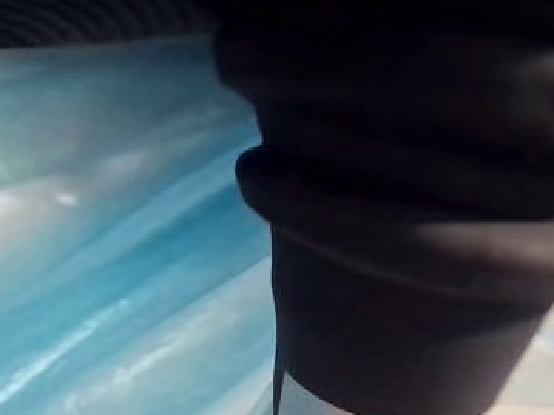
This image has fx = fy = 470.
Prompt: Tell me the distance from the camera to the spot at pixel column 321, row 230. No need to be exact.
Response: It's 8 centimeters away.

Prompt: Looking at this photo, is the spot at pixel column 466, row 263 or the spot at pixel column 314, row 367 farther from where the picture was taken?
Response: The spot at pixel column 314, row 367 sits farther back.

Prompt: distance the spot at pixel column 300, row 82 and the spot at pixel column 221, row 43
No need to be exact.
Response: My estimate is 2 centimeters.

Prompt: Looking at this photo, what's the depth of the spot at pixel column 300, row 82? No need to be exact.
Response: I'd estimate 8 centimeters.

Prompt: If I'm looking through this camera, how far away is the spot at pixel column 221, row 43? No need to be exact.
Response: Close to 9 centimeters.

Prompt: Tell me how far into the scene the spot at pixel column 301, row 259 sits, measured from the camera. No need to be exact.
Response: It's about 9 centimeters away.

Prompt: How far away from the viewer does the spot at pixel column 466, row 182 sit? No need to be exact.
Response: The depth is 8 centimeters.

